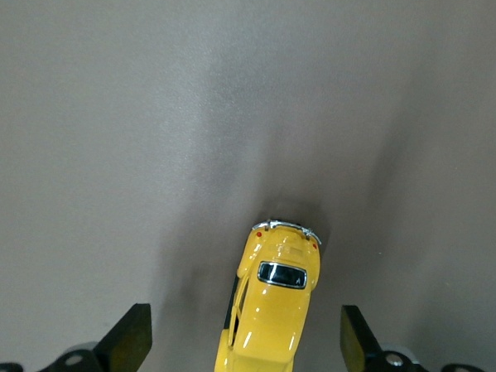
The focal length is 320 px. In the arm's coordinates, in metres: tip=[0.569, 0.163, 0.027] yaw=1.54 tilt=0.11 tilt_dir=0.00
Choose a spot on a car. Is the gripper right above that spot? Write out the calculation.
Car: pixel (278, 271)
Going straight down, the gripper lands at: (247, 311)
Offset right in the picture ≈ 0.016 m
Offset up in the picture ≈ 0.022 m
Picture right, in the arm's axes = (cos(yaw), sin(yaw)) = (cos(1.54), sin(1.54)) = (0.031, 1.000)
Picture up, in the arm's axes = (-sin(yaw), cos(yaw)) = (-1.000, 0.031)
Move = offset right × picture right + offset up × picture up = 0.016 × (0.031, 1.000) + 0.022 × (-1.000, 0.031) = (-0.022, 0.017) m
Target = tip + move = (0.569, 0.163) + (-0.022, 0.017) = (0.547, 0.180) m
Distance to move = √((-0.022)² + 0.017²) = 0.028 m
Lined up (within 0.02 m)? 0.028 ≥ 0.02, so no
